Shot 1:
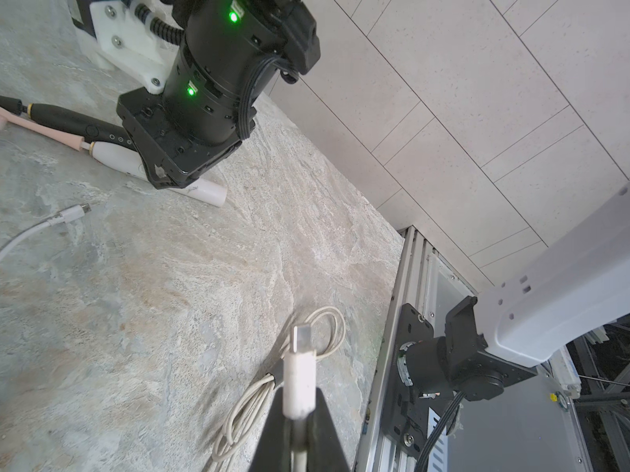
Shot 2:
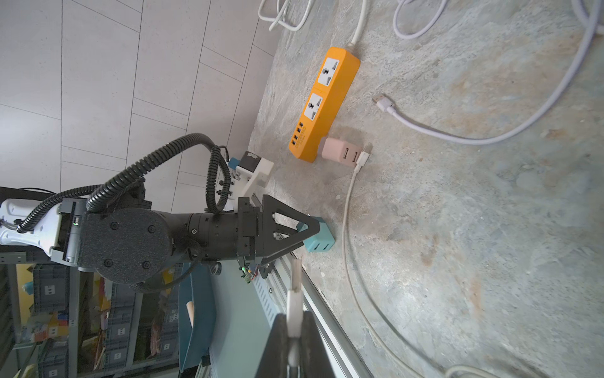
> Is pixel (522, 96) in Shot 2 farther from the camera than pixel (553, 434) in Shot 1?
No.
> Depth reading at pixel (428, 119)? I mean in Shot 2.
0.219 m.
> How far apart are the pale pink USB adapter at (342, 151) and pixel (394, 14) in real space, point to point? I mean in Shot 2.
0.169 m.
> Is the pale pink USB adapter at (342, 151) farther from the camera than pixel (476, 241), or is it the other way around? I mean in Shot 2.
The pale pink USB adapter at (342, 151).
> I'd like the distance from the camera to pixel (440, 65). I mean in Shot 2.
0.216 m.
